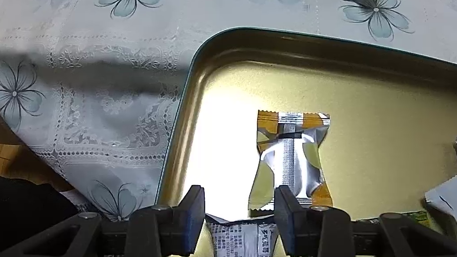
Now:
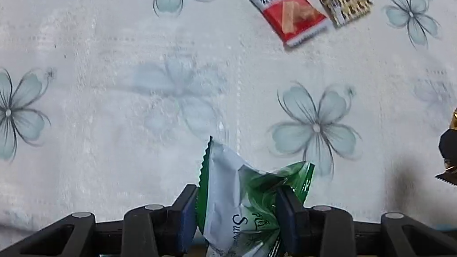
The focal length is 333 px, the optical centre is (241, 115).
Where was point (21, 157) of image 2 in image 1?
[138, 14]
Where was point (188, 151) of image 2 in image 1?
[279, 12]
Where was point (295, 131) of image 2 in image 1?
[360, 10]
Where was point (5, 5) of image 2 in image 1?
out of view
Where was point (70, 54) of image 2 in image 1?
out of view
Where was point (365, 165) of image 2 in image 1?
[419, 39]
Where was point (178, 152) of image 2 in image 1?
[271, 13]
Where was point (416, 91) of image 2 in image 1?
[452, 5]
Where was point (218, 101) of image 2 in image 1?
out of view
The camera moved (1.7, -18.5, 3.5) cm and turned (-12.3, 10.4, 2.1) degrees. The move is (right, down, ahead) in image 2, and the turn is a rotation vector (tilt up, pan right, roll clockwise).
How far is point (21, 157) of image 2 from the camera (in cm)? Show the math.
Match in image 1: (138, 14)
Lens distortion: too large to triangulate
Depth ≈ 21.5 cm
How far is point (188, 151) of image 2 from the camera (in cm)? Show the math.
Match in image 1: (279, 12)
Lens distortion: small
With the camera's turn undone = (279, 12) rotated by (12.3, -10.4, -2.1) degrees = (213, -73)
Shift in y = -73 - 151 = -224 px
Pixels from centre = -73 - 115 = -188 px
Depth = (focal length × move down - pixels from centre × move ahead) / shift = (333 × (-18.5) - (-188) × 3.5) / (-224) = (-6160.5 - (-658)) / (-224) = -5502.5 / (-224) = 24.6 cm
